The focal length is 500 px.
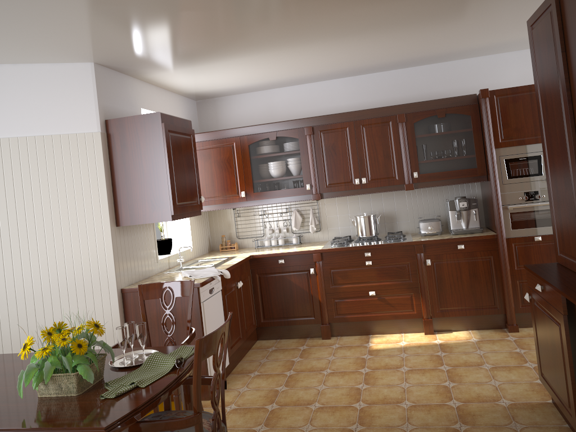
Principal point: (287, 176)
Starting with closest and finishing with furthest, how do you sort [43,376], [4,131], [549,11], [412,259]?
[43,376], [549,11], [4,131], [412,259]

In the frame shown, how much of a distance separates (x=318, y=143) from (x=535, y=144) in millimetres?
1851

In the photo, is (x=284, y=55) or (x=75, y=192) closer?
(x=75, y=192)

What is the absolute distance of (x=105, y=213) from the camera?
3514 millimetres

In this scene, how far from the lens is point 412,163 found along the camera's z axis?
14.7 feet

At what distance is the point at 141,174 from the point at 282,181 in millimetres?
1541

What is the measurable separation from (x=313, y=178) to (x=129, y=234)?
5.69 feet

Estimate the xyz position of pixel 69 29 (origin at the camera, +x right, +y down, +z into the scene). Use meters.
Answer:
(-1.26, -0.84, 2.86)

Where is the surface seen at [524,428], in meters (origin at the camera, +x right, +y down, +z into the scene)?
(1.24, 1.33, 2.62)

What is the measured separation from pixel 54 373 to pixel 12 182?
1.92 metres

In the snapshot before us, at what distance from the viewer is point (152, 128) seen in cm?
353

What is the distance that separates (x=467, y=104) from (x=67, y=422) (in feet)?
12.8

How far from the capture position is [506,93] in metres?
4.20

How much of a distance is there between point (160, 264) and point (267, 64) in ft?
6.26

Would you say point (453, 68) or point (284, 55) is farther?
point (453, 68)

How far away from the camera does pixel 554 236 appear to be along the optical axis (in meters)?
2.83

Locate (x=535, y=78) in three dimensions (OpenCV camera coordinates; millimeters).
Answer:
(1413, -557, 2836)

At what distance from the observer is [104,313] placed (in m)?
3.47

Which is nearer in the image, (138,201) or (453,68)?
(138,201)

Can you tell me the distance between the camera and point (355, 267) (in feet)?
14.7

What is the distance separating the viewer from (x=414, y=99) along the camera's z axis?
4912 millimetres

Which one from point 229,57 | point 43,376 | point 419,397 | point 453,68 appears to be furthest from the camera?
point 453,68

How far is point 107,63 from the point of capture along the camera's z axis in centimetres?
363
